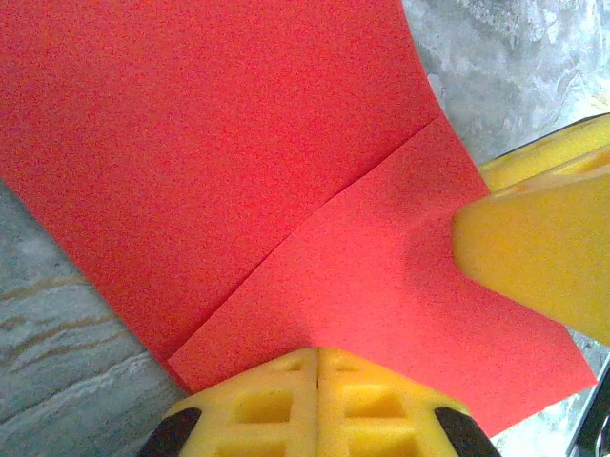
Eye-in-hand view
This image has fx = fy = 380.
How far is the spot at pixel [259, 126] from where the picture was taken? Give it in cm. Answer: 7.6
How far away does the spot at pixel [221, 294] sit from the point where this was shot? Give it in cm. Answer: 7.5
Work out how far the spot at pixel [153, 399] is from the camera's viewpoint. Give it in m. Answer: 0.071
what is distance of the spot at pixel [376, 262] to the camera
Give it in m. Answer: 0.101
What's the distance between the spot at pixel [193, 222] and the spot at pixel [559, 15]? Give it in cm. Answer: 18.4
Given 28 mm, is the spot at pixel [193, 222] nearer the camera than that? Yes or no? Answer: no
